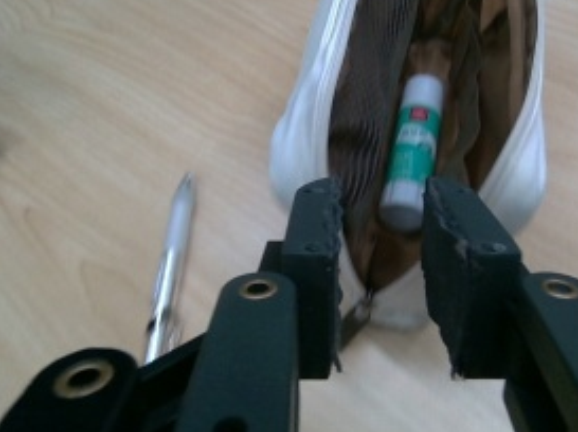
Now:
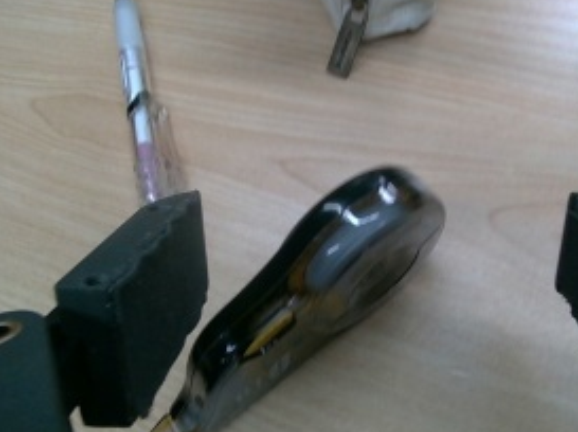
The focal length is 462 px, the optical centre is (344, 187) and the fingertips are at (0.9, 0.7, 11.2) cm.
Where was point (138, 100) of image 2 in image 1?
[159, 318]
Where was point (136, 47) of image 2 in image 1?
[178, 251]
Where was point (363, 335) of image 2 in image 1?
out of view
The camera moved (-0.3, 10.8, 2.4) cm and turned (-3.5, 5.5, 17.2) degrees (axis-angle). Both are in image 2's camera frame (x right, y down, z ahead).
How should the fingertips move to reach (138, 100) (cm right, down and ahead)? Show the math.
Same point in image 1: (159, 318)
Lens distortion: small
With the camera's turn undone = (159, 318) rotated by (3.5, -5.5, -17.2) degrees = (155, 349)
Shift in y = 349 - 100 = 249 px
Pixels from centre = 349 - 187 = 162 px
Depth = (focal length × move down - pixels from centre × move ahead) / shift = (462 × 10.8 - 162 × 2.4) / 249 = (4989.6 - 388.8) / 249 = 4600.8 / 249 = 18.5 cm
Right of the camera = (x - centre x) × depth / focal length = (138 - 344) × 18.5 / 462 = -8.2 cm
Down from the camera = (y - centre y) × depth / focal length = (100 - 187) × 18.5 / 462 = -3.5 cm
Offset = (right, down, depth) - fingertips = (-8.2, -3.5, 18.5) - (0.9, 0.7, 11.2) = (-9.1, -4.2, 7.3) cm
Between the fingers? no
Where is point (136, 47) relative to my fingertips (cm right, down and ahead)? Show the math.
Same point in image 1: (178, 251)
Lens distortion: small
With the camera's turn undone = (178, 251) rotated by (3.5, -5.5, -17.2) degrees = (152, 279)
Shift in y = 279 - 47 = 232 px
Pixels from centre = 279 - 187 = 92 px
Depth = (focal length × move down - pixels from centre × move ahead) / shift = (462 × 10.8 - 92 × 2.4) / 232 = (4989.6 - 220.8) / 232 = 4768.8 / 232 = 20.6 cm
Right of the camera = (x - centre x) × depth / focal length = (136 - 344) × 20.6 / 462 = -9.3 cm
Down from the camera = (y - centre y) × depth / focal length = (47 - 187) × 20.6 / 462 = -6.2 cm
Offset = (right, down, depth) - fingertips = (-9.3, -6.2, 20.6) - (0.9, 0.7, 11.2) = (-10.2, -6.9, 9.4) cm
Between the fingers? no
